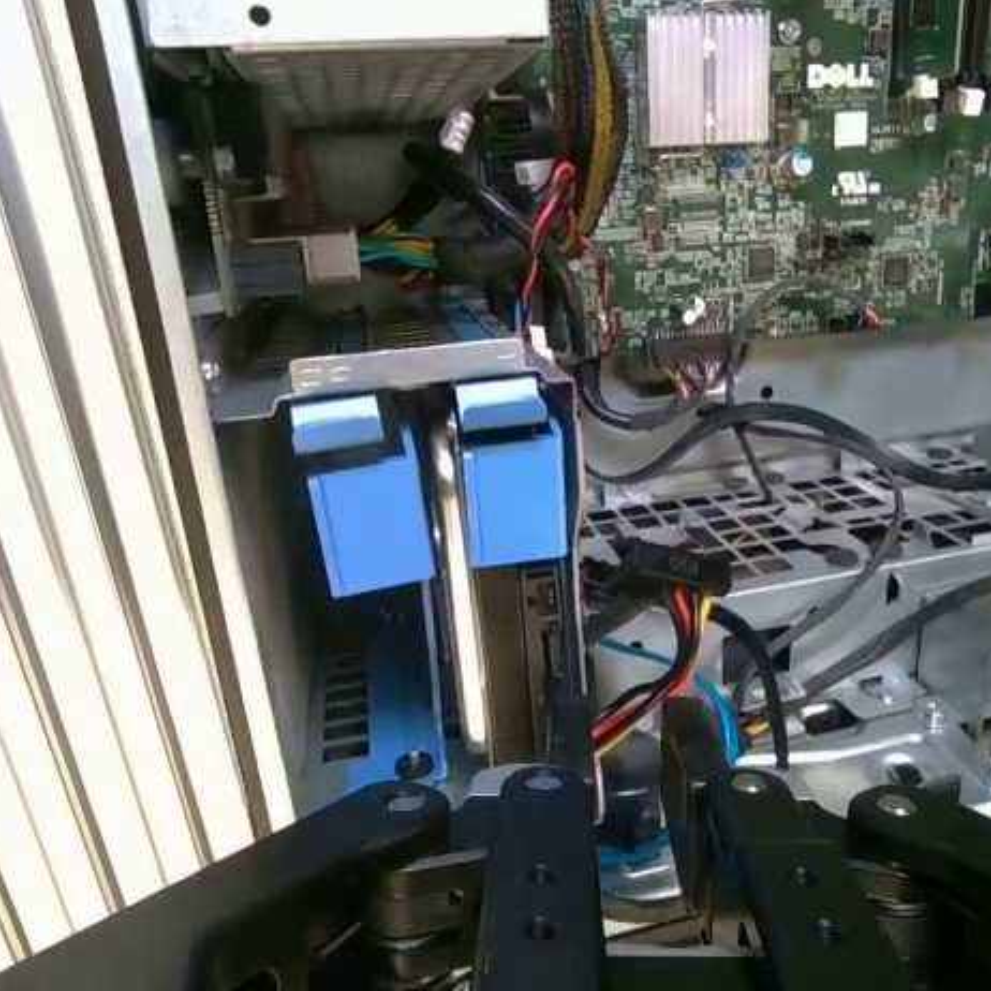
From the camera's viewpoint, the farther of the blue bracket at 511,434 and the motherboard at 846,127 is the motherboard.
